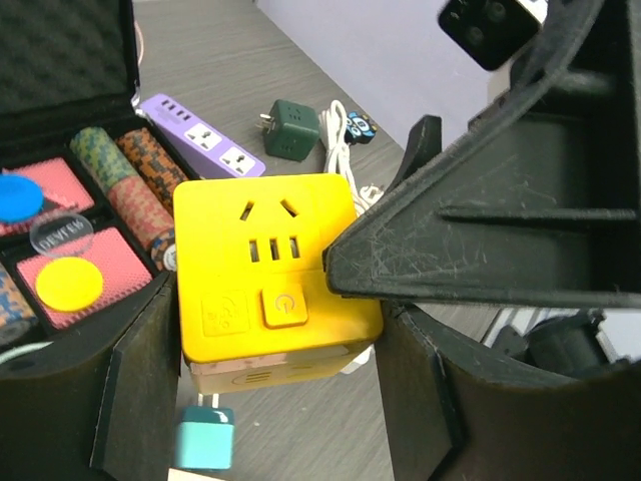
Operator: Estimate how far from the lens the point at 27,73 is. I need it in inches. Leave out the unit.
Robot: 15.1
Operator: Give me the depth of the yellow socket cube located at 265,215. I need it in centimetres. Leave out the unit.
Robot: 13.3
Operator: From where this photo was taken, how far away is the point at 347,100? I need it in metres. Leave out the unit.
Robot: 0.762
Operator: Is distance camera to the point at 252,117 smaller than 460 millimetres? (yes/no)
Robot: No.
